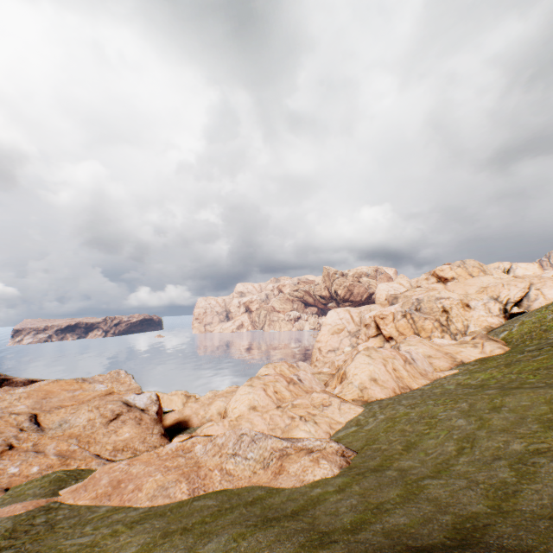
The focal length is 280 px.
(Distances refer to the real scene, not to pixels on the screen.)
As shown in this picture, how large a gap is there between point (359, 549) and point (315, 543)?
1664 millimetres

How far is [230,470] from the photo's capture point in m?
16.9

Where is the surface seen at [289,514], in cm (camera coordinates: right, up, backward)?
(54, -952, -1106)

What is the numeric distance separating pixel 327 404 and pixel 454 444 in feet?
43.8

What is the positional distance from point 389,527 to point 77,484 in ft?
67.4

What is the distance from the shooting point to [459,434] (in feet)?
54.6

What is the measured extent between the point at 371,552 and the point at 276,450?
11.9 metres

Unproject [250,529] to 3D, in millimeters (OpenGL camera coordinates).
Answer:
(-959, -9198, -10062)

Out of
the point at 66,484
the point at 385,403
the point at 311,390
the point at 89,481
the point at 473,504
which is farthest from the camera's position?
the point at 311,390

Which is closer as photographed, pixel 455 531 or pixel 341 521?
pixel 455 531

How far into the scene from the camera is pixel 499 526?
7312mm

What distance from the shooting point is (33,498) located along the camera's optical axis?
699 inches

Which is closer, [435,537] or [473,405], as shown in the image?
[435,537]

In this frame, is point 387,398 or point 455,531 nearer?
point 455,531

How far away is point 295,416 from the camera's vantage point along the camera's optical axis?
996 inches

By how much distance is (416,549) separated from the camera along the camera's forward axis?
21.3 feet

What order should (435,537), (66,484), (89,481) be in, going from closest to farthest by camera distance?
(435,537) → (89,481) → (66,484)

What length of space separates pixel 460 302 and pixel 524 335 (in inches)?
762

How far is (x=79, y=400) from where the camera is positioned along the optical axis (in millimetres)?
39250

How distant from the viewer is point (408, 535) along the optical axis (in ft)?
24.8

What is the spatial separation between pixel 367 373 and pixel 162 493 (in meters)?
25.9

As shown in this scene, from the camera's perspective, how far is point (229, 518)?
38.4ft

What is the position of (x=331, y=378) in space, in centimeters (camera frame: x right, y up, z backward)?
(881, -1644, -4441)
